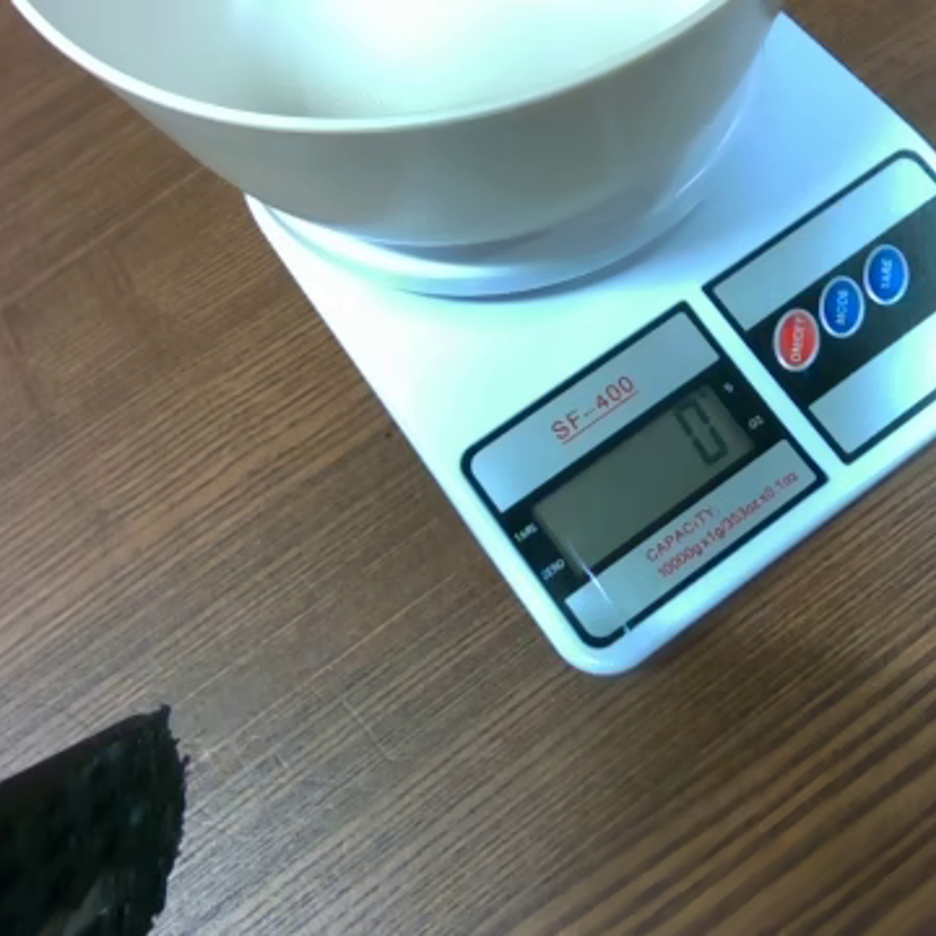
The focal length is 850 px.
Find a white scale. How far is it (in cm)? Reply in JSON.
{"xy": [653, 414], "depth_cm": 20.1}
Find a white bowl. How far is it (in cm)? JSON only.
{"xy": [479, 170], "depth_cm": 14.4}
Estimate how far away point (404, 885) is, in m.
0.192
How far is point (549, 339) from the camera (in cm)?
20.5
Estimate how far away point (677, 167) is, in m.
0.187
